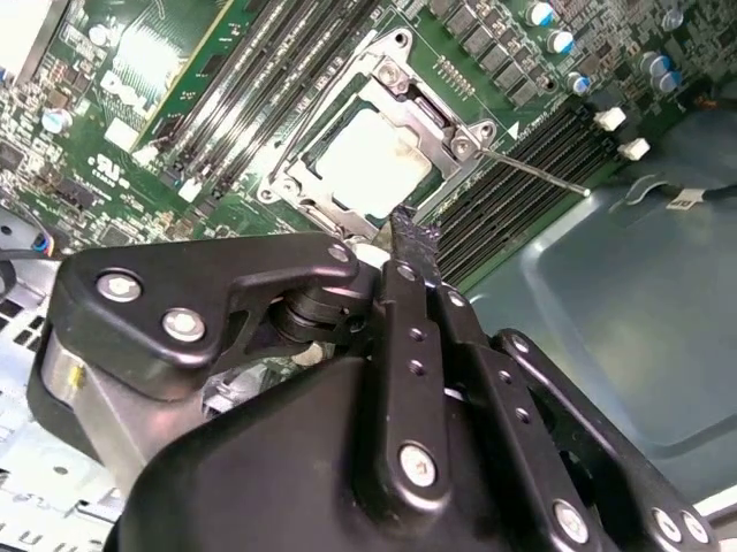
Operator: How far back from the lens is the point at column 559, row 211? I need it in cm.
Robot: Estimated at 23.3 cm.
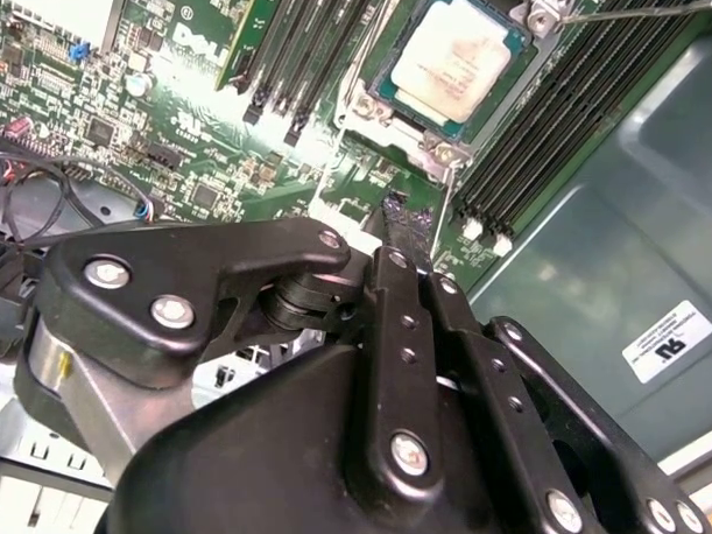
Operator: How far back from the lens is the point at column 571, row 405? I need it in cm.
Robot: Estimated at 10.2 cm.
